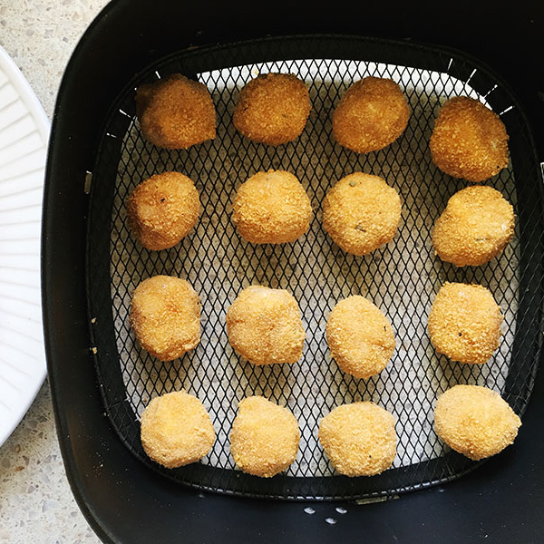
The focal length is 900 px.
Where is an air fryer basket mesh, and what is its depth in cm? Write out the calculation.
Location: (312, 265)
Edge pixels: (98, 359), (537, 163)
Span in pixels = √((537 − 98)² + (359 − 163)²) = 481 px
Physical span ≈ 21.1 cm
Distance = focal length × physical span ÷ span in pixels = 900 × 21.1 ÷ 481 = 39.5 cm
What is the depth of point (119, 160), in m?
0.387
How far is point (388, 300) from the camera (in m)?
0.395
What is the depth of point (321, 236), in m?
0.394
